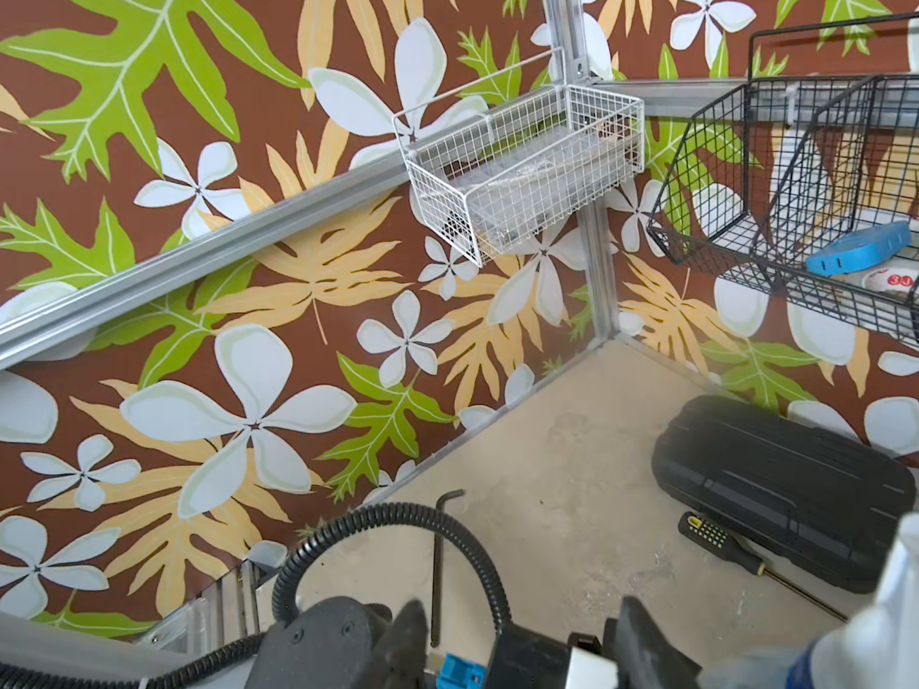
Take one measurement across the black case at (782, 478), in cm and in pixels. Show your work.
True size ≈ 14.3 cm
Edge pixels: (752, 540), (808, 427)
Size in the image = √((808 - 752)² + (540 - 427)²) = 126 px
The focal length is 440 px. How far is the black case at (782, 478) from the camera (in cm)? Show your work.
Distance = focal length · true size / size in the image = 440 · 14.3 / 126 = 49.9 cm
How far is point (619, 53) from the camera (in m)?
0.57
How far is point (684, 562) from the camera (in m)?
0.51
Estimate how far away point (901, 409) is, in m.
0.49
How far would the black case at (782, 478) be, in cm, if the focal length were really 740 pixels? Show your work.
Distance = focal length · true size / size in the image = 740 · 14.3 / 126 = 84.0 cm
